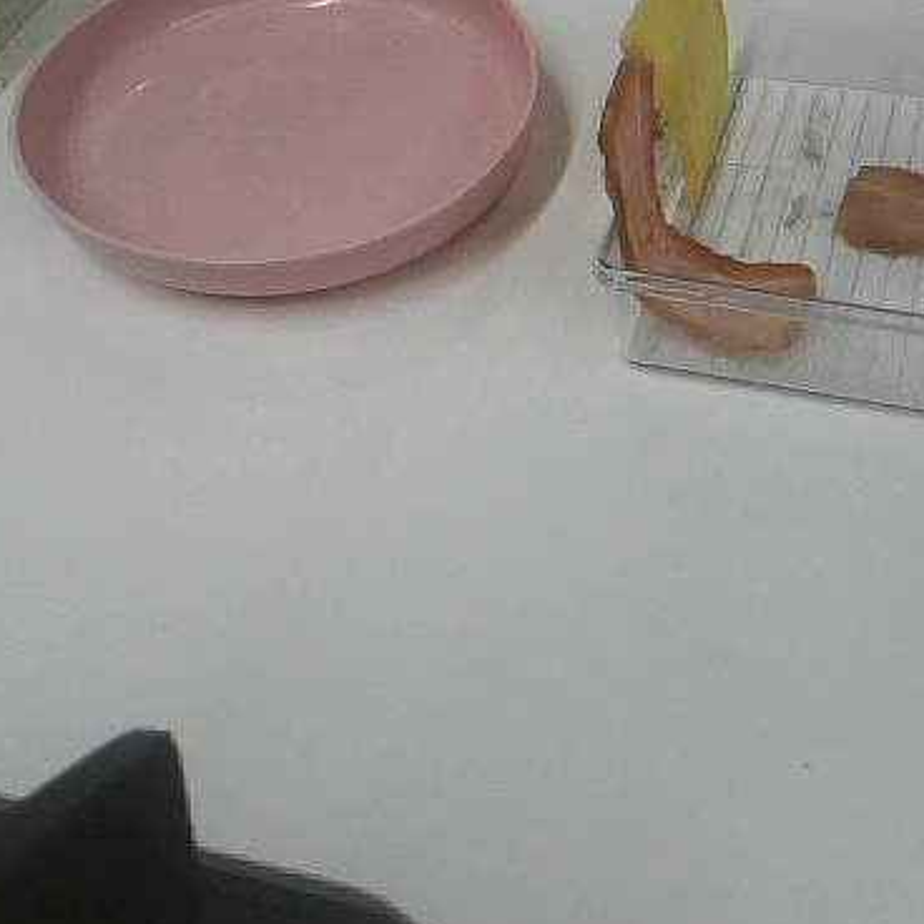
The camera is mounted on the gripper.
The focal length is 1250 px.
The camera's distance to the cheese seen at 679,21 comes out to 45.2 centimeters.
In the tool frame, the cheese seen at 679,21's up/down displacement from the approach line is 6.2 centimeters up.
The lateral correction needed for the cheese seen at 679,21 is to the right.
